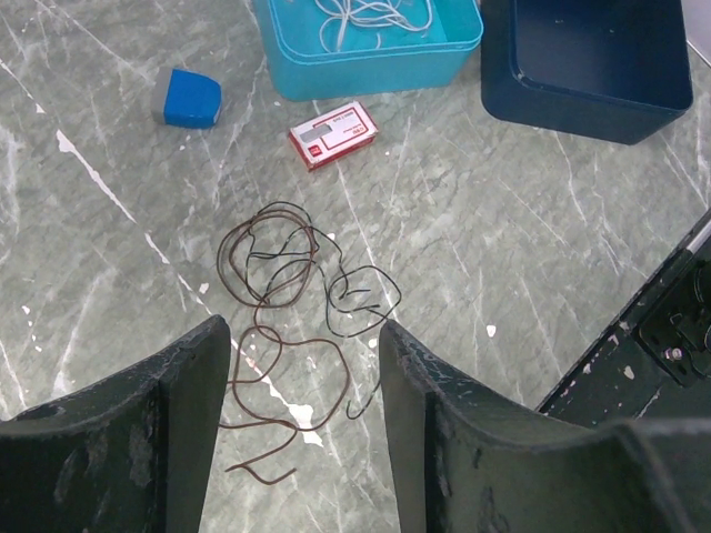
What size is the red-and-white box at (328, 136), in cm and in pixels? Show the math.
Real size ≈ 7.3 cm
Opposite edges: (297, 151), (370, 117)
Size in pixels = √((370 - 297)² + (151 - 117)²) = 81 px
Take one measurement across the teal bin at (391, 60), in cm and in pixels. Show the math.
Real size ≈ 18.0 cm
Opposite edges: (264, 50), (472, 50)
Size in pixels = 472 - 264 = 208 px
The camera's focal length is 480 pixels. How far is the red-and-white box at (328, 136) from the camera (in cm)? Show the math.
Depth = focal length × real size / size in pixels = 480 × 7.3 / 81 = 43.3 cm
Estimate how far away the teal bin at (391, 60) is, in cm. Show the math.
Depth = focal length × real size / size in pixels = 480 × 18.0 / 208 = 41.5 cm
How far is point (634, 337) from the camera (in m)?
0.434
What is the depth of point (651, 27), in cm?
49.7
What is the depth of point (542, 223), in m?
0.448
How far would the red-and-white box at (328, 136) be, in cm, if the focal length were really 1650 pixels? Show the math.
Depth = focal length × real size / size in pixels = 1650 × 7.3 / 81 = 148.7 cm
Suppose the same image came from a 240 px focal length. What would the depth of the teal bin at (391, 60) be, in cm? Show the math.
Depth = focal length × real size / size in pixels = 240 × 18.0 / 208 = 20.8 cm
